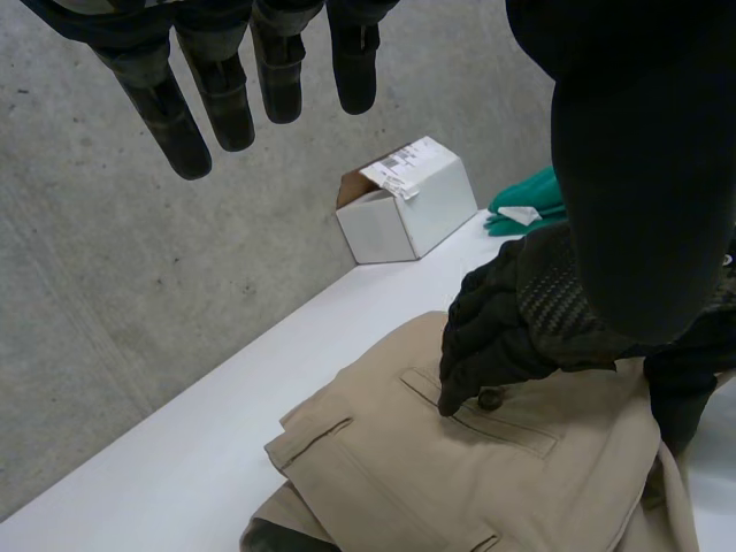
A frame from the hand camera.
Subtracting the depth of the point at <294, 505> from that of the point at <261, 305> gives 19.4 inches.
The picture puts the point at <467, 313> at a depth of 9.9 inches.
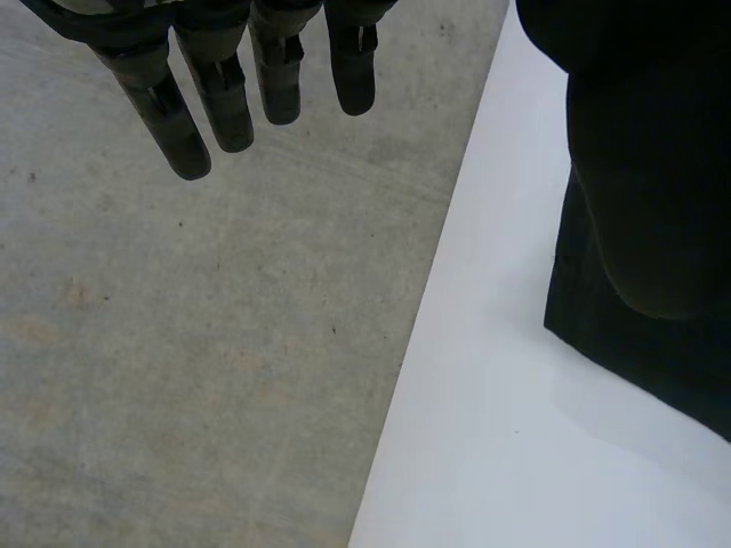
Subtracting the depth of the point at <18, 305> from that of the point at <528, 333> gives -8.0 inches.
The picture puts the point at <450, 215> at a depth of 22.7 inches.
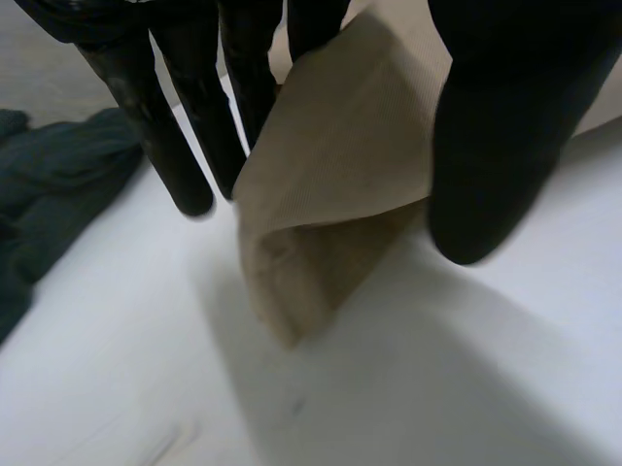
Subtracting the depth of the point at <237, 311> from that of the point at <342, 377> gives -1.8 inches.
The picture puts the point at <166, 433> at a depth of 5.6 inches.
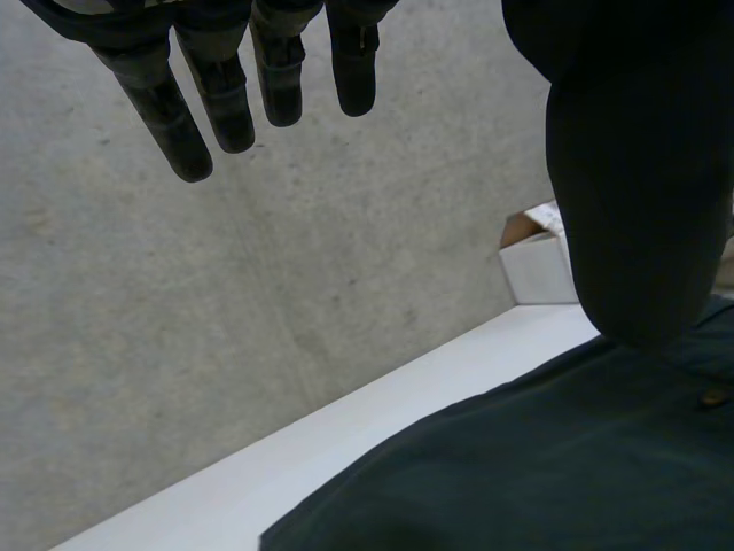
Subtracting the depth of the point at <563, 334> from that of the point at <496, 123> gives 11.1 inches.
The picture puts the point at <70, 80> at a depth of 24.6 inches.
